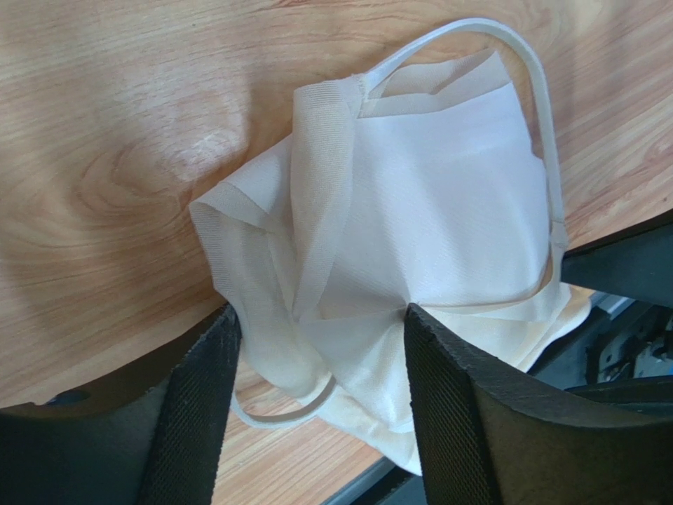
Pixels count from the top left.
- depth from camera for point (61, 219)
Report lengths in mm. Reply in plain English.
- I'd estimate 116 mm.
- Is point (152, 372) or is point (188, 193) the farther one from the camera? Reply in plain English.
- Probably point (188, 193).
- Say how far point (183, 454) is from point (345, 290). Report lengths in mm. Reply in plain English.
- That's roughly 68 mm.
- Give the depth of point (345, 290) relative to the camera. Report lengths in mm. Reply in plain English.
- About 141 mm from the camera.
